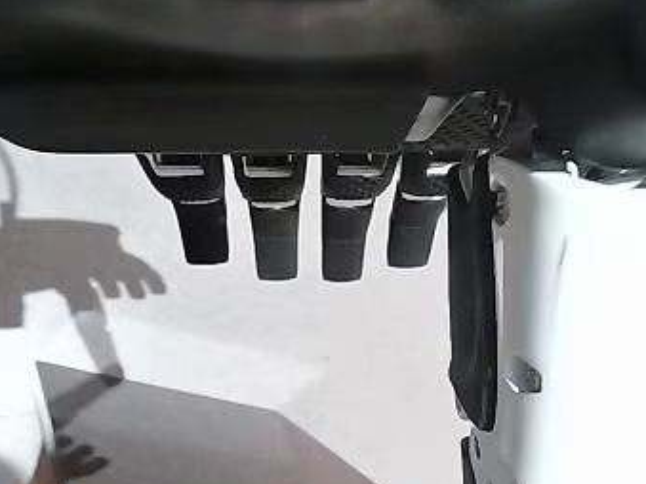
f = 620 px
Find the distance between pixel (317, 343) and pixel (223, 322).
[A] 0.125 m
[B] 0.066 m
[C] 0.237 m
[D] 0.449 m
A
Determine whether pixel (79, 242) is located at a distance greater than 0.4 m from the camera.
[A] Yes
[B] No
A
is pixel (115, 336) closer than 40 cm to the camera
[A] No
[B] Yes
A
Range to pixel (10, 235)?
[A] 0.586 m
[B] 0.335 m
A
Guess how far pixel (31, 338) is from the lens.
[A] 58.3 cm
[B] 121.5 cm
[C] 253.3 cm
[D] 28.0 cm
A
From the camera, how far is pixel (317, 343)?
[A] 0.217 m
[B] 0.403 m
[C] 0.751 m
C
